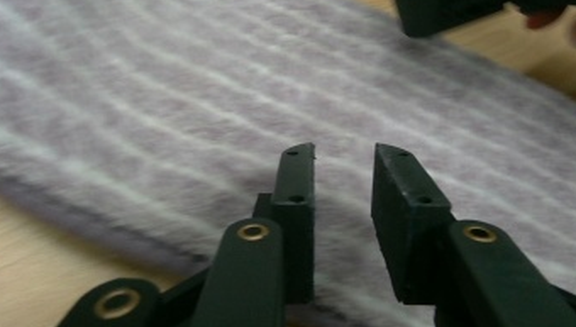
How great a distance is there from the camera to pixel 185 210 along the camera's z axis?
0.114 metres

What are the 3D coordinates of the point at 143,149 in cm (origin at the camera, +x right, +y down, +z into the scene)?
(-4.7, -0.4, 12.2)

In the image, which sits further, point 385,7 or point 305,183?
point 385,7

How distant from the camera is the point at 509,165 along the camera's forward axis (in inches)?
5.88

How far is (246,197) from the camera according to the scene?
0.119 meters

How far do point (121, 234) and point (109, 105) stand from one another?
4.7 cm

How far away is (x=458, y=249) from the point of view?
0.061 m

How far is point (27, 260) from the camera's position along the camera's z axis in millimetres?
106

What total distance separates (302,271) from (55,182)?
0.080 m

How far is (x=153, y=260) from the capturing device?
0.100 meters

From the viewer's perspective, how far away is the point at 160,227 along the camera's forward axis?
4.19 inches

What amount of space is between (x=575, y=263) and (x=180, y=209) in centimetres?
14.5

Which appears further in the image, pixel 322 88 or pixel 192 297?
pixel 322 88

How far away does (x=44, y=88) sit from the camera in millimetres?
125

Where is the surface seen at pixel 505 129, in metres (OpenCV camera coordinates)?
(0.097, -0.015, 0.158)

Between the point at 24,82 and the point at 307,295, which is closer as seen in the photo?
the point at 307,295

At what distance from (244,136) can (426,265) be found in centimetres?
7.8

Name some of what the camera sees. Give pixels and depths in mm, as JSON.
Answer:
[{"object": "cloth", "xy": [205, 94], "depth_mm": 137}]
